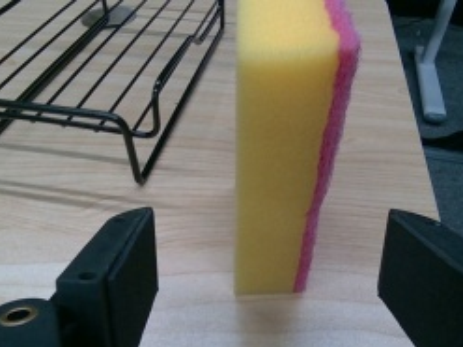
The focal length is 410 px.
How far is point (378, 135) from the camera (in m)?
0.247
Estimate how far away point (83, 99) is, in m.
0.271
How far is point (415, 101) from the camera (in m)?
1.352
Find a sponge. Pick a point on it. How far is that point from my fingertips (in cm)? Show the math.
Where the fingertips would meet: at (268, 247), depth ≈ 11.2 cm
Sponge: at (288, 140), depth ≈ 11.2 cm
Ahead = object depth - fingertip depth = 11.2 - 11.2 = 0.0 cm
Right of the fingertips ≈ 0.6 cm
Down from the fingertips ≈ -2.9 cm
Straight-line distance = √(ahead² + right² + down²) = √(0.0² + 0.6² + (-2.9)²) = 3.0 cm
